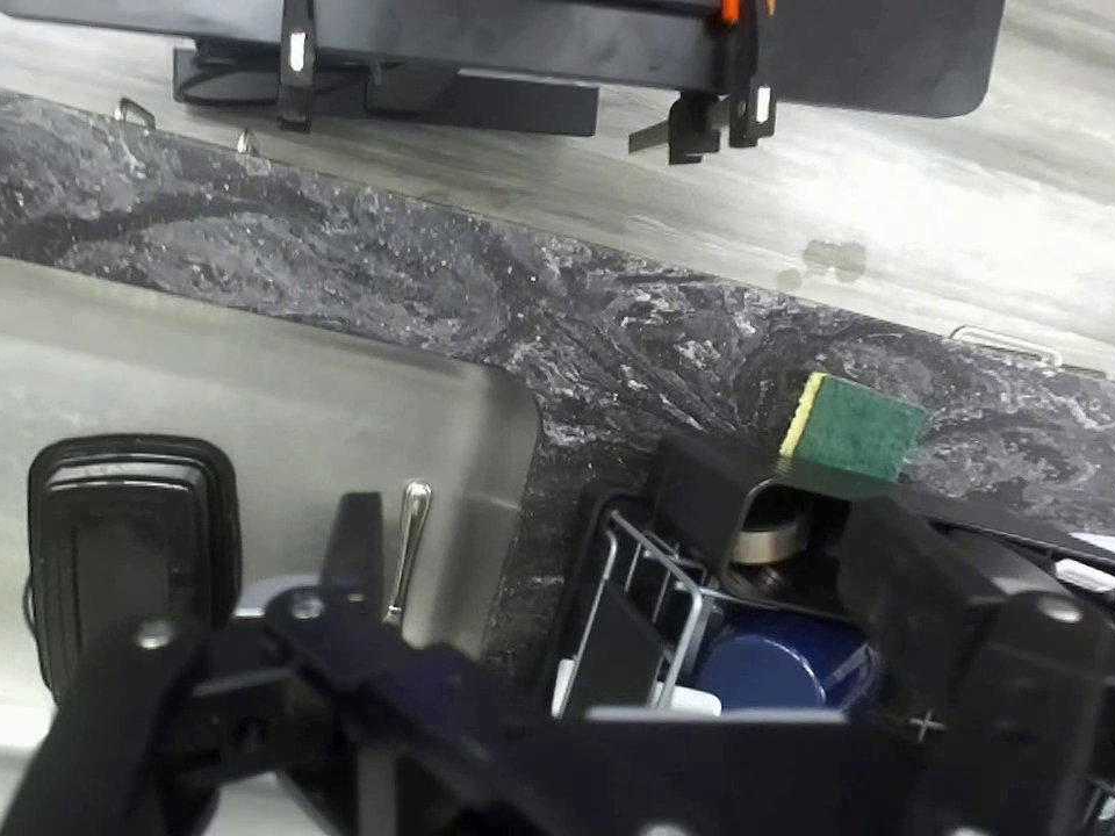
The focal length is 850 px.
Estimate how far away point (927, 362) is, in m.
0.570
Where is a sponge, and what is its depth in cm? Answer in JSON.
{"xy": [856, 427], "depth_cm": 56.2}
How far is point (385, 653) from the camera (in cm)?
10.0
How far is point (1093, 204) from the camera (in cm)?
157.1
